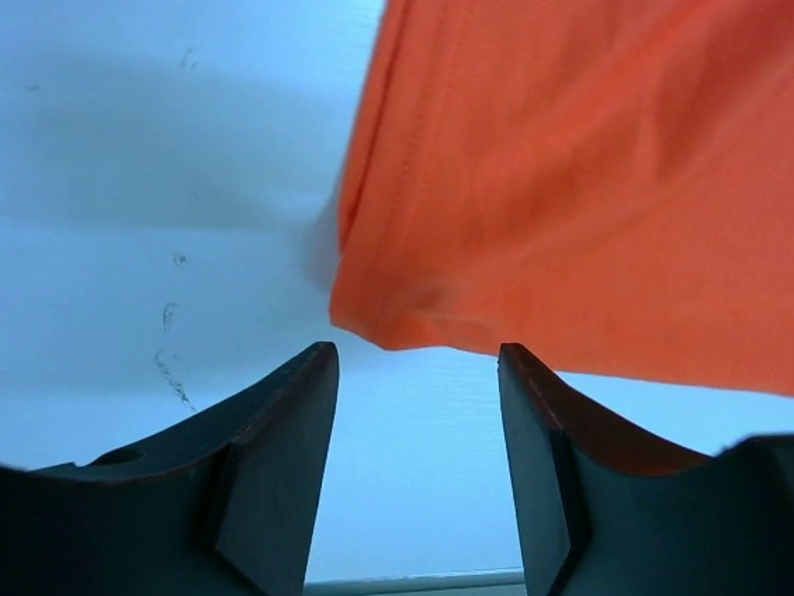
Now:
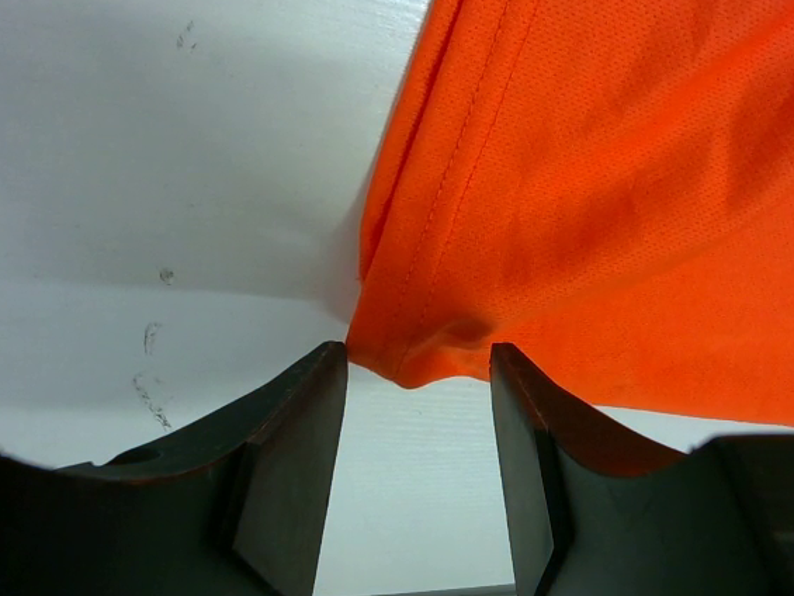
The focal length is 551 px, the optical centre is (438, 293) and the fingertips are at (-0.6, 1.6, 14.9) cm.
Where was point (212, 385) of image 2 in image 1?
[226, 361]
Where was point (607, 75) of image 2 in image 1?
[537, 68]
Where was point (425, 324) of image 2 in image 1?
[397, 290]
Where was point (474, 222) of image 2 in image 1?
[434, 201]
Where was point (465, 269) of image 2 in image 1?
[430, 242]
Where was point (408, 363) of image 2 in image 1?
[384, 325]
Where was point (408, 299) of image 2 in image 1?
[381, 269]
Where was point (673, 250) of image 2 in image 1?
[614, 216]
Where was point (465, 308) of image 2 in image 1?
[432, 276]
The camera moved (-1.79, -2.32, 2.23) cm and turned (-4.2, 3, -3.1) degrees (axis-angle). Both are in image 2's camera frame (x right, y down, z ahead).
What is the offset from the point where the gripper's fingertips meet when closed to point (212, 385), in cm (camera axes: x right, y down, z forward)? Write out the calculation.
In image 1: (226, 361)
Lens distortion: small
Corrected for the turn = (226, 361) rotated by (4.2, -3, 3.1) degrees = (191, 309)
Shift in y = 309 - 385 = -76 px
Pixels from centre = 309 - 293 = 16 px
Depth = (focal length * move down - pixels from centre * move ahead) / shift = (551 * (-2.32) - 16 * 2.23) / (-76) = (-1278.32 - 35.68) / (-76) = -1314 / (-76) = 17.3 cm
Right of the camera = (x - centre x) * depth / focal length = (212 - 438) * 17.3 / 551 = -7.1 cm
Down from the camera = (y - centre y) * depth / focal length = (385 - 293) * 17.3 / 551 = 2.9 cm
Offset = (right, down, depth) - fingertips = (-7.1, 2.9, 17.3) - (-0.6, 1.6, 14.9) = (-6.5, 1.3, 2.4) cm
Would closing now pinch that exact spot? no
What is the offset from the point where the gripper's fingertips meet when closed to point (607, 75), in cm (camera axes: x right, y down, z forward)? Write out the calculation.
In image 1: (537, 68)
Lens distortion: small
Corrected for the turn = (537, 68) rotated by (4.2, -3, 3.1) degrees = (524, 27)
Shift in x = 524 - 607 = -83 px
Pixels from centre = 524 - 438 = 86 px
Depth = (focal length * move right - pixels from centre * move ahead) / shift = (551 * (-1.79) - 86 * 2.23) / (-83) = (-986.29 - 191.78) / (-83) = -1178.07 / (-83) = 14.2 cm
Right of the camera = (x - centre x) * depth / focal length = (607 - 438) * 14.2 / 551 = 4.4 cm
Down from the camera = (y - centre y) * depth / focal length = (75 - 293) * 14.2 / 551 = -5.6 cm
Offset = (right, down, depth) - fingertips = (4.4, -5.6, 14.2) - (-0.6, 1.6, 14.9) = (5.0, -7.2, -0.7) cm
Would closing now pinch that exact spot? no
